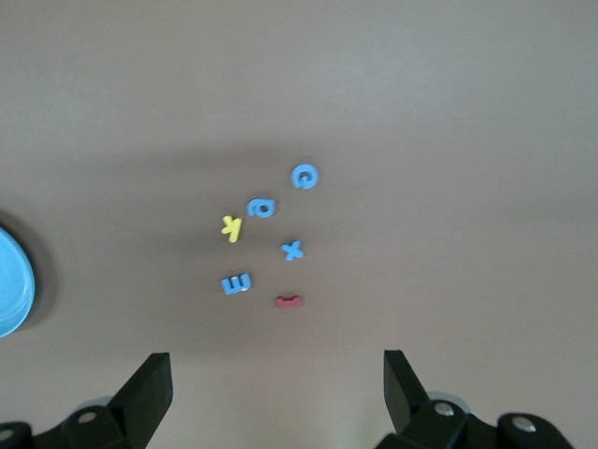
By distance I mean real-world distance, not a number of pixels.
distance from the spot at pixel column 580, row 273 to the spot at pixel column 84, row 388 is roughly 759mm
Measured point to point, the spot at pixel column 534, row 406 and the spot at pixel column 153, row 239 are 631mm apart.
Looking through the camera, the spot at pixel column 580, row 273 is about 493mm away.
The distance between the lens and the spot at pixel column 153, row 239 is 491mm.
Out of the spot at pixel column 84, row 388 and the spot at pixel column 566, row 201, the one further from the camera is the spot at pixel column 84, row 388.
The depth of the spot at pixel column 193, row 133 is 448mm.
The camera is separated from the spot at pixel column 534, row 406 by 563mm.
